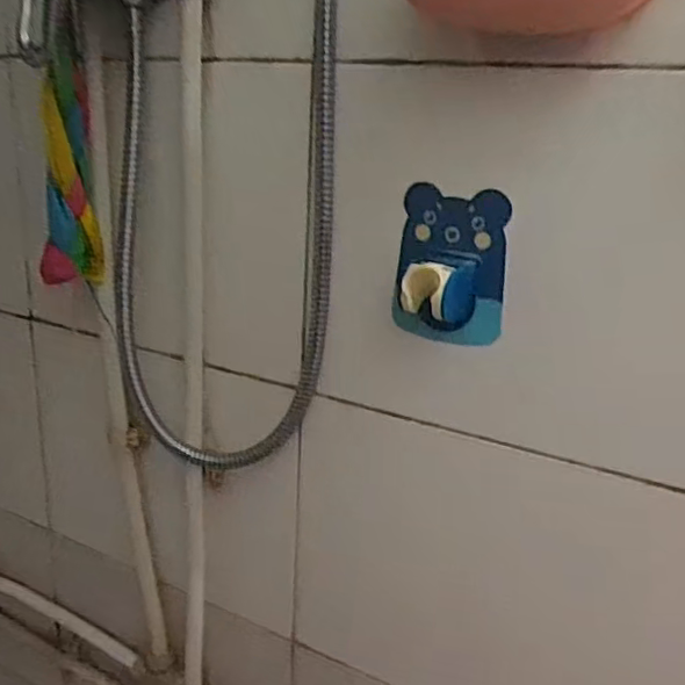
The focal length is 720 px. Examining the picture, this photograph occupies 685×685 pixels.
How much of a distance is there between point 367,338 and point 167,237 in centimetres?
18.3

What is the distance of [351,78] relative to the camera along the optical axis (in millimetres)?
493

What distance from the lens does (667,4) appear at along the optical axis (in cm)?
39.7

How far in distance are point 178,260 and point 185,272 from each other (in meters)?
0.011

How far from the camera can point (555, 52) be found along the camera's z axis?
43.0 centimetres

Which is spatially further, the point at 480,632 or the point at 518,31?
the point at 480,632

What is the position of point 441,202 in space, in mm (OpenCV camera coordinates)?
(67, -95, 485)

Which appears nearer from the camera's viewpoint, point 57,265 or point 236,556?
point 57,265

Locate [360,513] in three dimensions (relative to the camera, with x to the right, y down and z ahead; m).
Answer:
(0.016, 0.150, 0.629)

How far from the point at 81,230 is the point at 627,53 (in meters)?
0.432

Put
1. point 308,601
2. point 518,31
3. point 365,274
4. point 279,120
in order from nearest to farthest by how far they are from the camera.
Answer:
1. point 518,31
2. point 365,274
3. point 279,120
4. point 308,601

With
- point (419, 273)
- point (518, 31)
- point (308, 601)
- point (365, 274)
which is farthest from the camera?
point (308, 601)

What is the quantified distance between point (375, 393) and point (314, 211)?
0.146 m

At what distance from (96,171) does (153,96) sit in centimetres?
8.5

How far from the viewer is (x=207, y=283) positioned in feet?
1.952

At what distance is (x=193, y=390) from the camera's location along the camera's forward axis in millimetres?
622

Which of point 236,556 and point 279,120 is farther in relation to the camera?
point 236,556

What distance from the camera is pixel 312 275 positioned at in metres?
0.544

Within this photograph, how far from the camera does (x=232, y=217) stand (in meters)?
0.590

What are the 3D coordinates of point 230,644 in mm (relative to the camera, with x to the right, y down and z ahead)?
(-110, 297, 706)

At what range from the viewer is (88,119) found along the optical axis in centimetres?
58.5

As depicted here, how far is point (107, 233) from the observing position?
0.621 meters

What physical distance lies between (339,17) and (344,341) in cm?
22.8
